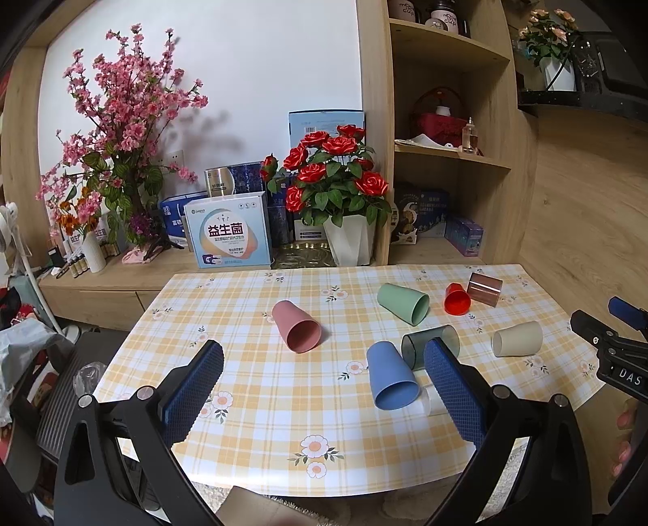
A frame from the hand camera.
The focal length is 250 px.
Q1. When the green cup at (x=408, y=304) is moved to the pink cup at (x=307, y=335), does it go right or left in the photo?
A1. Left.

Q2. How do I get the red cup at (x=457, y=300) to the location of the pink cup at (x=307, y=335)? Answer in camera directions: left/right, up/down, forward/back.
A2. 35.3 centimeters to the left, 5.5 centimeters down, 5.1 centimeters back.

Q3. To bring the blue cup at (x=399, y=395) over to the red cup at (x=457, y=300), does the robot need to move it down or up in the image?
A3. Up.

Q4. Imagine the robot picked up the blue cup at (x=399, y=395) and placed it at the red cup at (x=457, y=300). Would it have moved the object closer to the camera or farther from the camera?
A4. Farther.

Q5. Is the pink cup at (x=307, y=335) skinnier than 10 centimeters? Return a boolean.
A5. True

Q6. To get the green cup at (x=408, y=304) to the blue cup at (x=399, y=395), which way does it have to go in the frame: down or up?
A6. Down.

